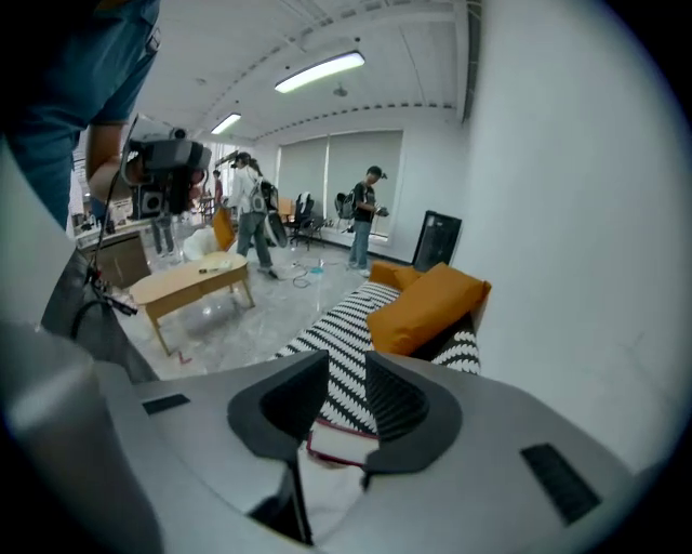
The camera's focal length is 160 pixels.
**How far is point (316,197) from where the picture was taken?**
365.3 centimetres

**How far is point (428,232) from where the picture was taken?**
160.6 centimetres

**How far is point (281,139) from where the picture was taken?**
337.6 centimetres

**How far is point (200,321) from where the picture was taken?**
112.1 centimetres

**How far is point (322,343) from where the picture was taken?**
74.8 centimetres

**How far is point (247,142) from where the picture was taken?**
349.7 centimetres

